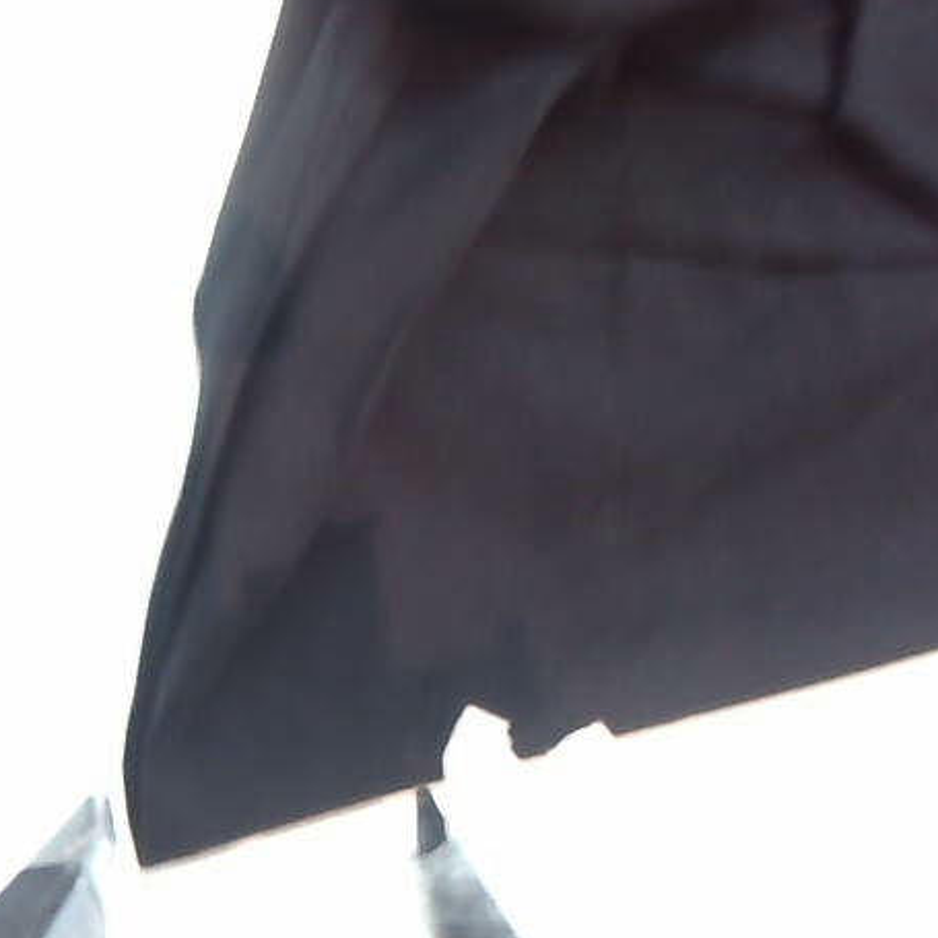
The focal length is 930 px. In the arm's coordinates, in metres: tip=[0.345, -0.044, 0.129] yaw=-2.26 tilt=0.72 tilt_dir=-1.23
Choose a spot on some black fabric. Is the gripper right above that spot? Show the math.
Black fabric: at (594, 312)
Spot straight below the gripper: (88, 673)
Error right in the image ~ 0.120 m
Error up in the image ~ 0.089 m
Image right, in the arm's axes = (cos(yaw), sin(yaw)) = (cos(-2.26), sin(-2.26)) = (-0.636, -0.772)
Image up, in the arm's axes = (-sin(yaw), cos(yaw)) = (0.772, -0.636)
Move = error right * image right + error up * image up = 0.120 * (-0.636, -0.772) + 0.089 * (0.772, -0.636) = (-0.008, -0.149) m
Goal = tip + move = (0.345, -0.044) + (-0.008, -0.149) = (0.337, -0.193) m
Distance to move = sqrt((-0.008)**2 + (-0.149)**2) = 0.149 m
Lined up (within 0.02 m)? 0.149 >= 0.02, so no
